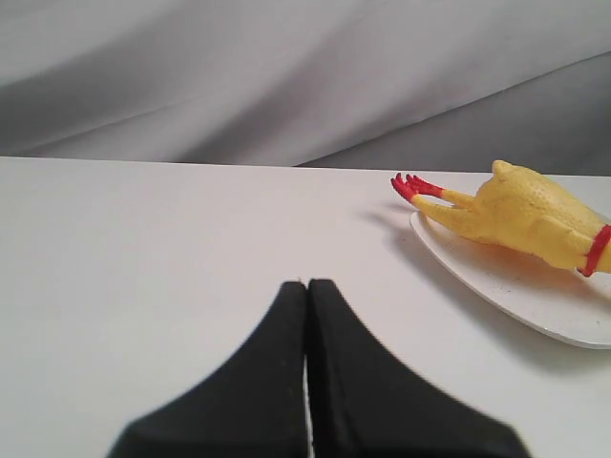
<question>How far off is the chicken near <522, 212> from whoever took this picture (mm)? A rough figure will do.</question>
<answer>435 mm</answer>
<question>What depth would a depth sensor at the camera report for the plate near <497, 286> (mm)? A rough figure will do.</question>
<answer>435 mm</answer>
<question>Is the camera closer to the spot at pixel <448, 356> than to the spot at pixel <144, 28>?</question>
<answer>yes</answer>
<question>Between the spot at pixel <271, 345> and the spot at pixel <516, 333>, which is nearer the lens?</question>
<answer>the spot at pixel <271, 345></answer>
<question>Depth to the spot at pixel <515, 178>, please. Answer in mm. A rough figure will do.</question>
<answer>451 mm</answer>
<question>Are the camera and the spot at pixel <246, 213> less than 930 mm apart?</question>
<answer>yes</answer>
